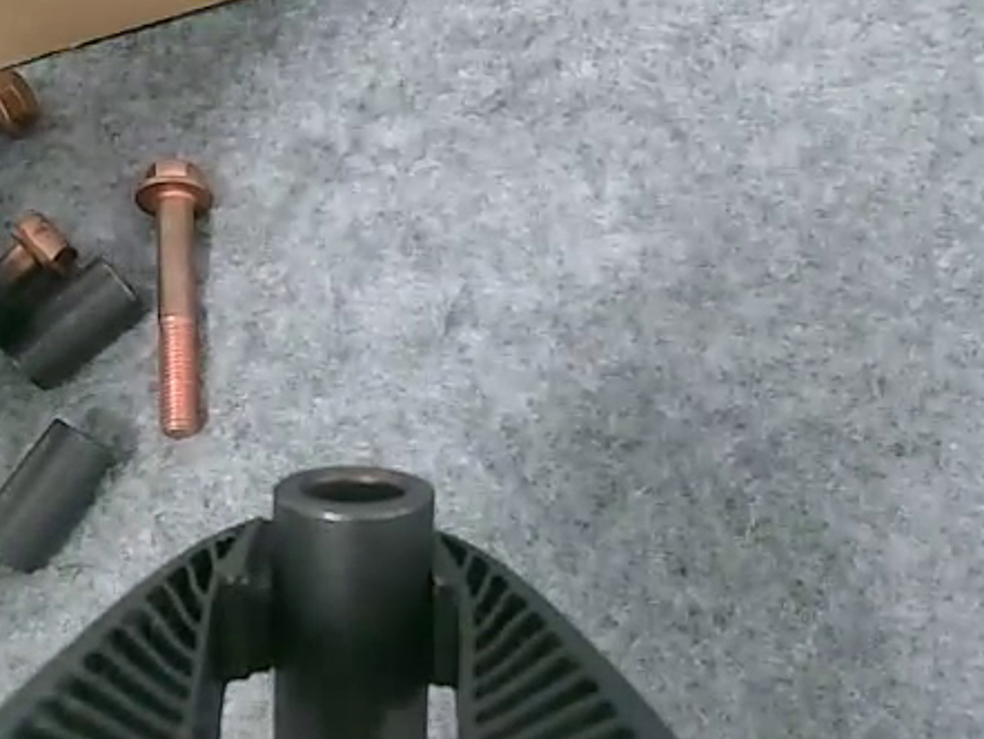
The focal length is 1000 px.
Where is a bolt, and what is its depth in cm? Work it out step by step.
Location: (172, 194)
Edge pixels: (174, 161), (174, 437)
Size in the image = 437 − 161 = 276 px
Actual size ≈ 7.5 cm
Depth = focal length × actual size / size in the image = 1000 × 7.5 / 276 = 27.2 cm
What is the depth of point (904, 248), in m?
0.249
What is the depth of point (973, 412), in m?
0.231
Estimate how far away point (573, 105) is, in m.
0.277
